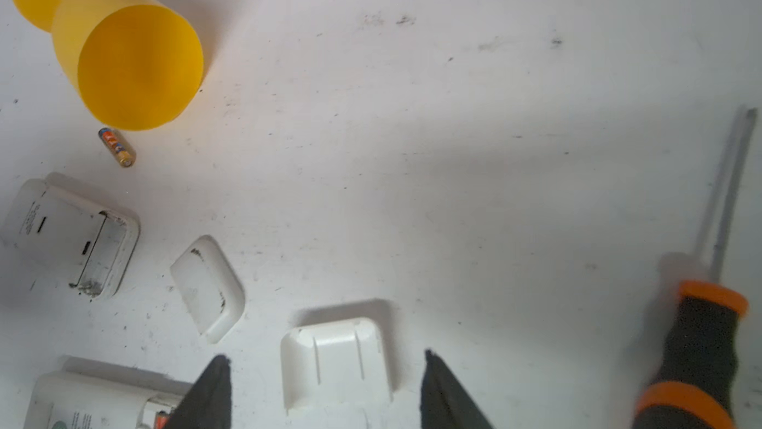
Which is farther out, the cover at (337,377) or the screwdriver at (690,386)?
the cover
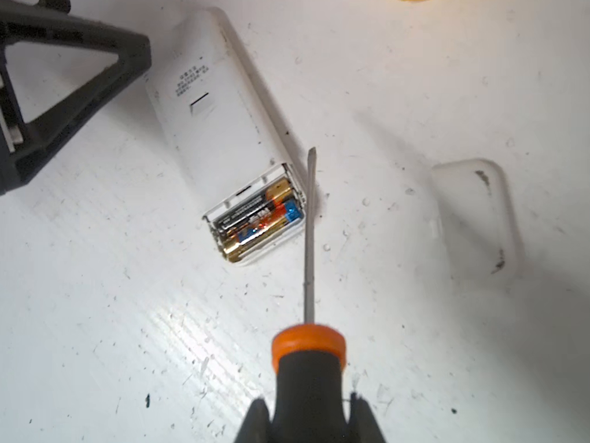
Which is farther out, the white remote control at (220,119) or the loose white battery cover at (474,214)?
the white remote control
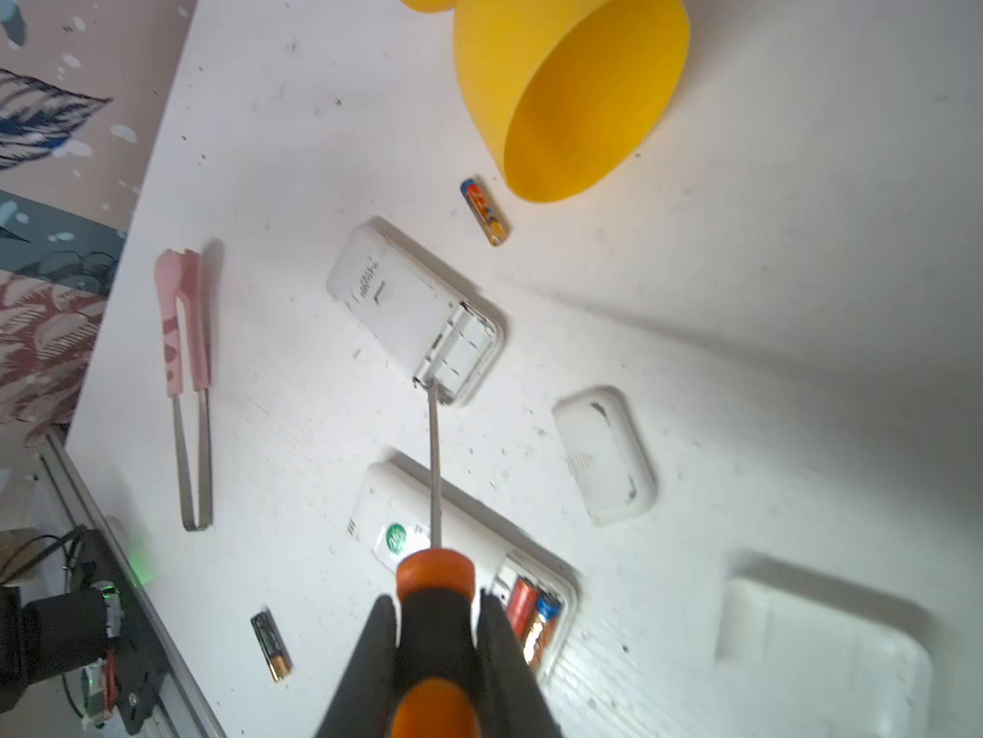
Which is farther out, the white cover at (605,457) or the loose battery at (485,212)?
the loose battery
